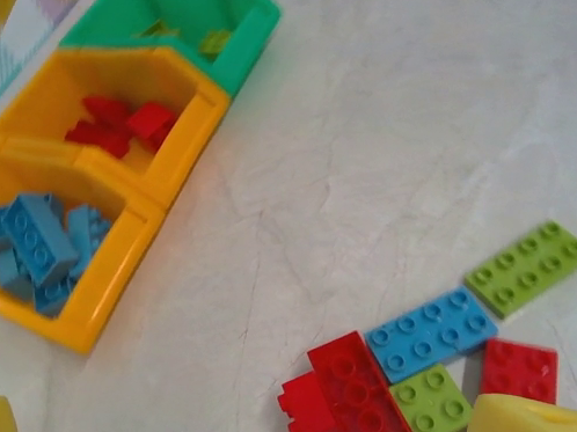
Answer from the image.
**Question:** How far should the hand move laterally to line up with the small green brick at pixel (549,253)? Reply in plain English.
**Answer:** Should be 0.180 m to the right.

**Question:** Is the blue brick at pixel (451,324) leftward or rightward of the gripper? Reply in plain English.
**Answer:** Going by the photo, right.

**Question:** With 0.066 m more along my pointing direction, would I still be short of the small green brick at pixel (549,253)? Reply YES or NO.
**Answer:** YES

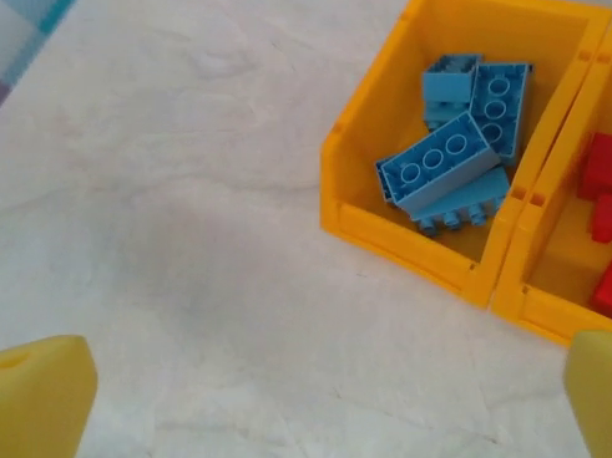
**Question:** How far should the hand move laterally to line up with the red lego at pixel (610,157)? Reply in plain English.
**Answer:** Should be 0.165 m to the right.

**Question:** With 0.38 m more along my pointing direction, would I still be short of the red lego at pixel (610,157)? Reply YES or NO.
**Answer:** NO

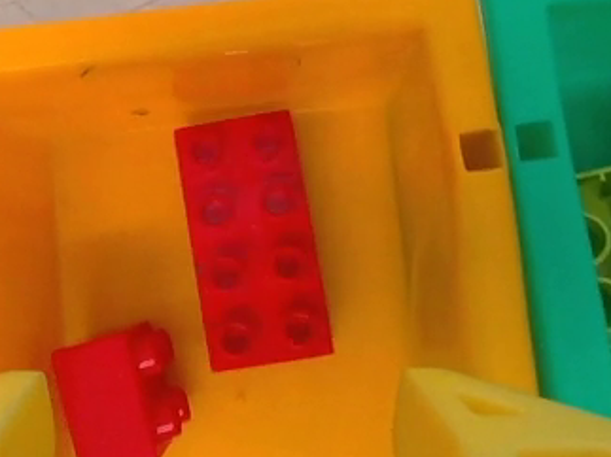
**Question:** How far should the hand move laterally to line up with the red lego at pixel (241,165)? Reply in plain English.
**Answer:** Should be 0.006 m to the right.

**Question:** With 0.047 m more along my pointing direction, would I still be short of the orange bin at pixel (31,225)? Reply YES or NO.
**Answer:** YES

